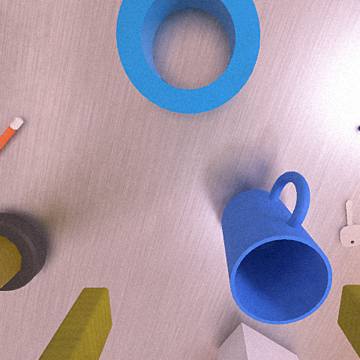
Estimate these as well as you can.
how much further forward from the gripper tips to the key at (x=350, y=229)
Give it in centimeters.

~19.4 cm

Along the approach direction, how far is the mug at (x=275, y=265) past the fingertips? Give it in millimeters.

~157 mm

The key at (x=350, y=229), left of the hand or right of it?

right

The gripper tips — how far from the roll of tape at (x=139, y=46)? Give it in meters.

~0.204 m

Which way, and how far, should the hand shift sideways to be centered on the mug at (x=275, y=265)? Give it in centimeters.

right 6.7 cm

